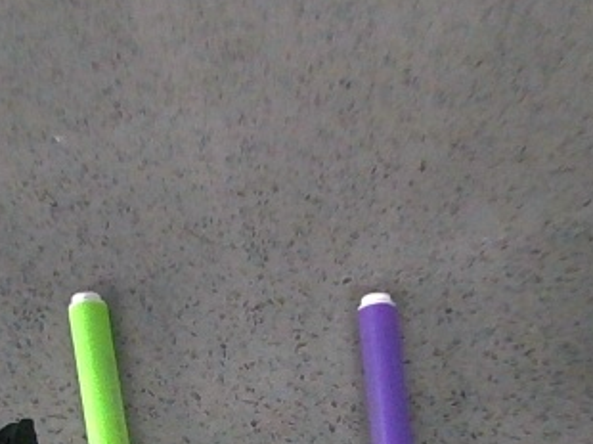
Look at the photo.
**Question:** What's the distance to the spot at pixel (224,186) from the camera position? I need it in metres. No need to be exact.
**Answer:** 0.34

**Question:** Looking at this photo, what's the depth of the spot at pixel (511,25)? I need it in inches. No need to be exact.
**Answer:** 15

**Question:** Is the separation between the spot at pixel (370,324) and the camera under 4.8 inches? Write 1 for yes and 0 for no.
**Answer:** 0

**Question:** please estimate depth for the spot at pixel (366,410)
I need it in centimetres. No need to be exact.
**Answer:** 30

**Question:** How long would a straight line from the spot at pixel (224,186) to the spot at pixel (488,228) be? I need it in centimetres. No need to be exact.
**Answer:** 12

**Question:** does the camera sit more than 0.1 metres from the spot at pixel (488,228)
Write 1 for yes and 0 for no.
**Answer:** 1

